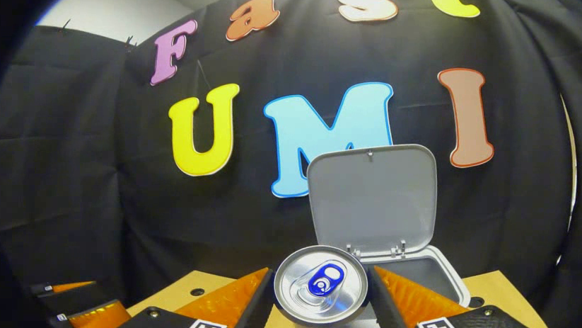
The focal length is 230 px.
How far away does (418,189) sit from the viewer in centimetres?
28.2

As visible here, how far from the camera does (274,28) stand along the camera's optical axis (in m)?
0.605

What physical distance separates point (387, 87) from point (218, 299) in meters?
0.568

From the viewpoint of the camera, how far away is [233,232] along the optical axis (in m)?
0.672

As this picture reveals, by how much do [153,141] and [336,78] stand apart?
70.6 centimetres

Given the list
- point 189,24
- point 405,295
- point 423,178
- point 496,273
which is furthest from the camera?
point 189,24

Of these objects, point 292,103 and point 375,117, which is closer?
point 375,117

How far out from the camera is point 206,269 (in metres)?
0.735

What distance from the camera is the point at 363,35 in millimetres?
513

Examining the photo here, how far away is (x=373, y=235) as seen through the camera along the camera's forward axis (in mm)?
316

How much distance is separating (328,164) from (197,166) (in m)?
0.509

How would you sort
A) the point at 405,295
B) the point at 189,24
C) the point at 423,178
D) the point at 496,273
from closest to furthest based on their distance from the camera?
the point at 405,295, the point at 423,178, the point at 496,273, the point at 189,24

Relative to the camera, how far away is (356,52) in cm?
52.1

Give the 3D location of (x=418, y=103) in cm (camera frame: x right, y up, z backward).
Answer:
(30.7, 17.6, -47.2)

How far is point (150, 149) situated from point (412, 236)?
2.968 ft

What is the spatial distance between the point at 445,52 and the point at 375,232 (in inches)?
22.31

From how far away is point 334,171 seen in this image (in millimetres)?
311

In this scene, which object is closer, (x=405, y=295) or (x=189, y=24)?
(x=405, y=295)

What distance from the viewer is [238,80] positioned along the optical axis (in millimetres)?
640

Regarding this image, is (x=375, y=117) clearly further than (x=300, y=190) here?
No

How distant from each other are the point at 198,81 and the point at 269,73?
27.8 cm

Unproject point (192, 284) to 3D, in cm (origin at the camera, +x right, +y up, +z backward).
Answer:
(-36.9, -47.2, -63.9)

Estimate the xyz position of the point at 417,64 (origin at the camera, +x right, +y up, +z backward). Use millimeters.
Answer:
(318, 302, -466)
